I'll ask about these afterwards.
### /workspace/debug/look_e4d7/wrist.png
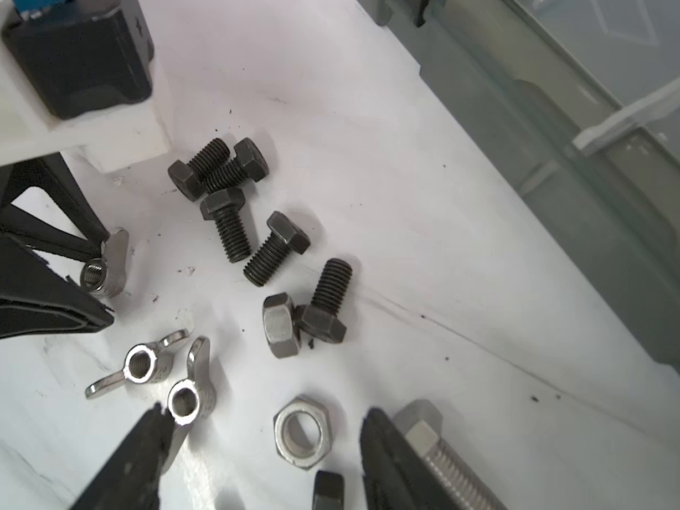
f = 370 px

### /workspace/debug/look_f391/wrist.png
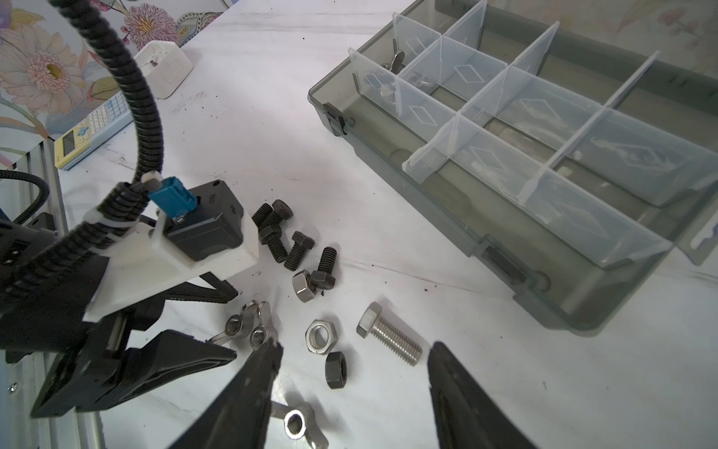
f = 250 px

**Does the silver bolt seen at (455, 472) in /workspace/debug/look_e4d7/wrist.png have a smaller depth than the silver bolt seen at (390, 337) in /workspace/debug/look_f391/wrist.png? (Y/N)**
Y

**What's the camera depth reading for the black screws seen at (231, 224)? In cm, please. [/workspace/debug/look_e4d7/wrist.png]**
around 18.2 cm

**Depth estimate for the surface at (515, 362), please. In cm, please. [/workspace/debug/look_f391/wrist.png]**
around 18.0 cm

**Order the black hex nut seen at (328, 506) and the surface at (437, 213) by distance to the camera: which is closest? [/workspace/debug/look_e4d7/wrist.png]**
the black hex nut seen at (328, 506)

